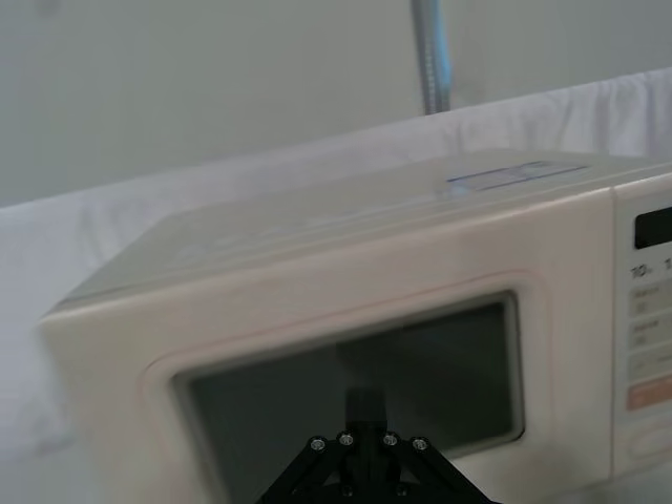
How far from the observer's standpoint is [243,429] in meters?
0.266

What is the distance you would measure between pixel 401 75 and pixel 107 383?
776 millimetres

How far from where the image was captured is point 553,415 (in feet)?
1.000

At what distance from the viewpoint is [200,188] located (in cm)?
55.3

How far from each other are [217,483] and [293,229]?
180mm

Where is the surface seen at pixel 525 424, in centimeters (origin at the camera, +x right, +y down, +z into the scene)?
(13.8, 12.7, 30.5)

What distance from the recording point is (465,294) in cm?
25.9

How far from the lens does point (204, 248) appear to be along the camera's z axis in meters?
0.300

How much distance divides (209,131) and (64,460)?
568 mm

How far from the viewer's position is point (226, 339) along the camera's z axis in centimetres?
23.9

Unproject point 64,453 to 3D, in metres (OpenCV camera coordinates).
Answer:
(-0.356, 0.260, 0.534)

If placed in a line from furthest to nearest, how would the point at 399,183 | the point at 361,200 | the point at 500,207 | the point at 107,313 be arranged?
the point at 399,183 → the point at 361,200 → the point at 500,207 → the point at 107,313

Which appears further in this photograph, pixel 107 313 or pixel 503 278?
pixel 503 278

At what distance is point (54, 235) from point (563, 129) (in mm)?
755

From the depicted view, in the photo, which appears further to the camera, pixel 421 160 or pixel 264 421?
pixel 421 160

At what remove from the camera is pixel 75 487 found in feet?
1.552

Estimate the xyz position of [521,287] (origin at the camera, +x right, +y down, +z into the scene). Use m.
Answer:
(0.116, 0.022, 0.265)

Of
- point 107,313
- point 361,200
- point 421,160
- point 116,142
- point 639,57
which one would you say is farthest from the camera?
point 639,57

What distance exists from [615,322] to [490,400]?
0.100 metres

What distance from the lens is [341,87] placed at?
0.813 m

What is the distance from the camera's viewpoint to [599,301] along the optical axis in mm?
277

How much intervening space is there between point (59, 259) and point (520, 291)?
55.5 centimetres

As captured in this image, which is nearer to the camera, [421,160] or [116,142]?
[421,160]
